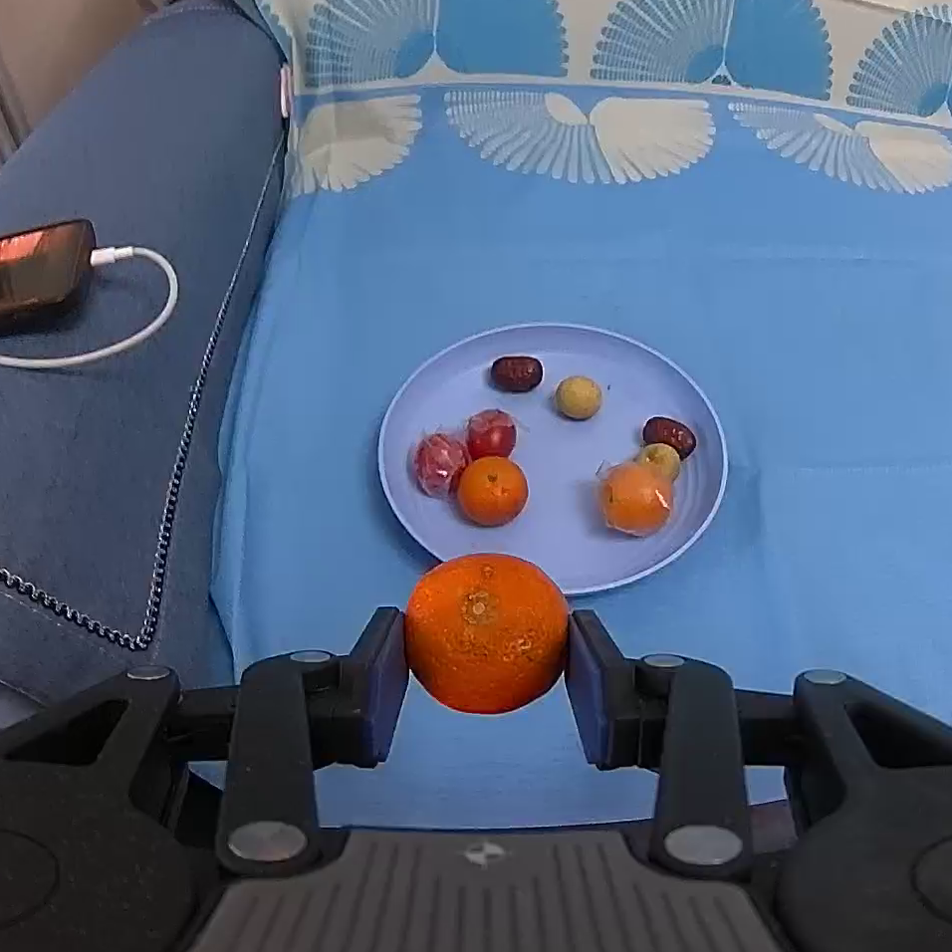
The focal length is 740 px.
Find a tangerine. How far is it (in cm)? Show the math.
Location: (487, 618)
Endpoints: (486, 554), (486, 714)
Size in pixels = 714 − 554 = 160 px
Real size ≈ 3.1 cm
Depth = focal length × real size ÷ size in pixels = 740 × 3.1 ÷ 160 = 14.3 cm
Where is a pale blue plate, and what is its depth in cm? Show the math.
Location: (564, 457)
Endpoints: (389, 408), (720, 500)
Size in pixels = √((720 − 389)² + (500 − 408)²) = 344 px
Real size ≈ 20.4 cm
Depth = focal length × real size ÷ size in pixels = 740 × 20.4 ÷ 344 = 43.9 cm
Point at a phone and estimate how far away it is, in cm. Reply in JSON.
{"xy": [16, 282], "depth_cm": 31.5}
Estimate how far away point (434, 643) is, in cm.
13.3
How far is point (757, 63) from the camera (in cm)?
70.2
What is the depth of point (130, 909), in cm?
4.7
